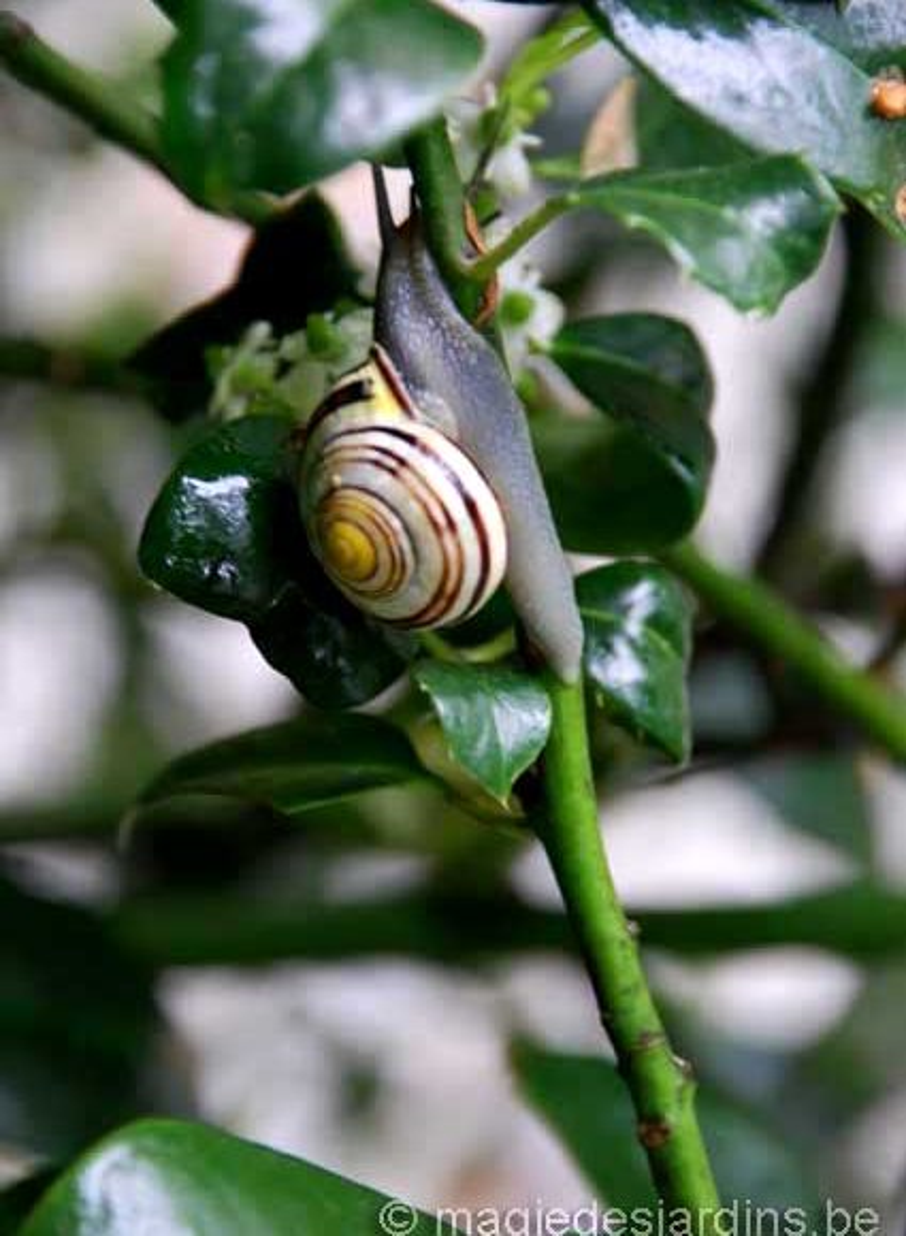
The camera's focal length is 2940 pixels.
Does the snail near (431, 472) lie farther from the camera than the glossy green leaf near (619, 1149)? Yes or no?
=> no
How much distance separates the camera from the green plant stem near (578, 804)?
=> approximately 241 millimeters
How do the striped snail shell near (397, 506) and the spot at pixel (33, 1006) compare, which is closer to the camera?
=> the striped snail shell near (397, 506)
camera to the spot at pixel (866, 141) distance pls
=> approximately 237 millimeters
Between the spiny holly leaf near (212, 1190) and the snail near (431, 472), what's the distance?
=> approximately 61 millimeters
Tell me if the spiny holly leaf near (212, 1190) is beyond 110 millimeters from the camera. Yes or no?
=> yes
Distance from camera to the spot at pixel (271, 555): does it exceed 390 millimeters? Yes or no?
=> no
